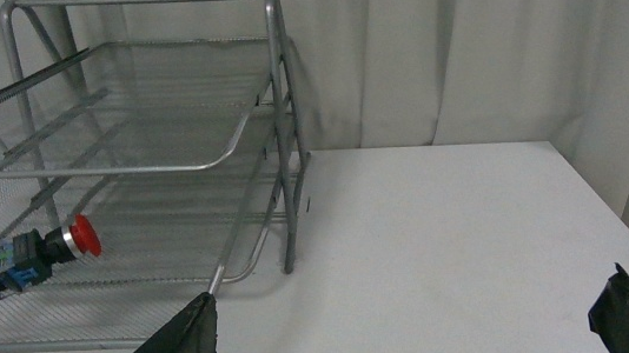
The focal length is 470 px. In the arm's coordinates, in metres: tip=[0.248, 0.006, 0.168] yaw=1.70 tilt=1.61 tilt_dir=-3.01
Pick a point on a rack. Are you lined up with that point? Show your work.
Rack: pixel (279, 125)
Going straight down, the gripper lands: below the picture
Gap right in the picture ≈ -0.093 m
Gap up in the picture ≈ 0.404 m
Picture right, in the arm's axes = (cos(yaw), sin(yaw)) = (cos(1.70), sin(1.70)) = (-0.129, 0.992)
Picture up, in the arm's axes = (-sin(yaw), cos(yaw)) = (-0.992, -0.129)
Move = gap right · picture right + gap up · picture up = -0.093 · (-0.129, 0.992) + 0.404 · (-0.992, -0.129) = (-0.389, -0.144) m
Goal = tip + move = (0.248, 0.006) + (-0.389, -0.144) = (-0.141, -0.138) m
Length of the move = √((-0.389)² + (-0.144)²) = 0.415 m
Lined up (within 0.02 m)? 0.415 ≥ 0.02, so no
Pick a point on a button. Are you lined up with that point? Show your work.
Button: pixel (34, 251)
Going straight down, the gripper lands: below the picture
Gap right in the picture ≈ -0.266 m
Gap up in the picture ≈ 0.224 m
Picture right, in the arm's axes = (cos(yaw), sin(yaw)) = (cos(1.70), sin(1.70)) = (-0.129, 0.992)
Picture up, in the arm's axes = (-sin(yaw), cos(yaw)) = (-0.992, -0.129)
Move = gap right · picture right + gap up · picture up = -0.266 · (-0.129, 0.992) + 0.224 · (-0.992, -0.129) = (-0.188, -0.293) m
Goal = tip + move = (0.248, 0.006) + (-0.188, -0.293) = (0.060, -0.287) m
Length of the move = √((-0.188)² + (-0.293)²) = 0.348 m
Lined up (within 0.02 m)? 0.348 ≥ 0.02, so no
